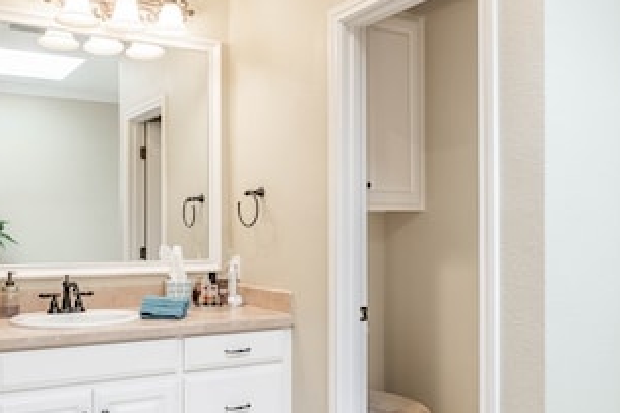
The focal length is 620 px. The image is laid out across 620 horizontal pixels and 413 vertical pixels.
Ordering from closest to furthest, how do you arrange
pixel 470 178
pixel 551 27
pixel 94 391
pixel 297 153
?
pixel 551 27, pixel 94 391, pixel 297 153, pixel 470 178

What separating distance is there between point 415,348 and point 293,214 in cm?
131

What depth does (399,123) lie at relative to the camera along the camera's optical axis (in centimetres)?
333

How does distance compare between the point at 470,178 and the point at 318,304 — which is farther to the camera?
the point at 470,178

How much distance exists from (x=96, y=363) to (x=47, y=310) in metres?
0.54

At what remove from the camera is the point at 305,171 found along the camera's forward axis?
251 centimetres

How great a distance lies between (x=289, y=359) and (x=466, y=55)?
69.2 inches

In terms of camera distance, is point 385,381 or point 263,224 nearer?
point 263,224

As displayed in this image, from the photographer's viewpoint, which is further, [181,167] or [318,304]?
[181,167]

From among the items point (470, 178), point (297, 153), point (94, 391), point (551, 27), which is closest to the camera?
point (551, 27)

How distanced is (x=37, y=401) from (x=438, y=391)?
6.92 ft

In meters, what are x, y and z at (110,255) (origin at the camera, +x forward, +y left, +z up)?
(2.73, 0.91, -0.22)

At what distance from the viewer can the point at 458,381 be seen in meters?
3.25

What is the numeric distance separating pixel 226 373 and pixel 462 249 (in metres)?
1.44

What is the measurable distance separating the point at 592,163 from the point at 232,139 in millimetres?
1684

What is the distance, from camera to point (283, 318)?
2.55 meters

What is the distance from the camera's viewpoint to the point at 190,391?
2.30 metres

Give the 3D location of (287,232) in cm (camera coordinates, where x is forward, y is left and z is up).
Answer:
(262, 10, -11)

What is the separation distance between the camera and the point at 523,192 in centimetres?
171

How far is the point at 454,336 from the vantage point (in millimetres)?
3272

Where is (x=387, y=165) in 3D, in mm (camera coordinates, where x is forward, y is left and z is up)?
(3269, -373, 200)

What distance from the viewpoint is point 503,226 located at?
69.0 inches

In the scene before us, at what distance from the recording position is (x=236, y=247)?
2.96 metres
